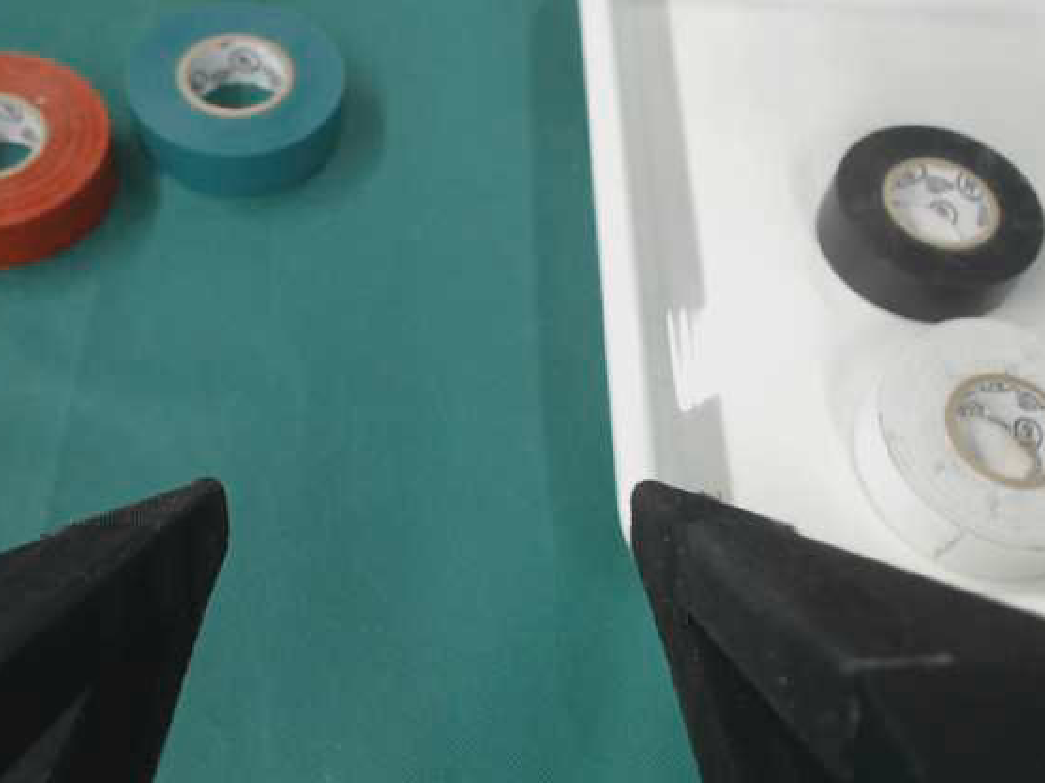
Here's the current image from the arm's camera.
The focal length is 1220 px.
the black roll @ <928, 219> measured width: 63 millimetres
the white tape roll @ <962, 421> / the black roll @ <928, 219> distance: 83 millimetres
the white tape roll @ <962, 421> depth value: 350 millimetres
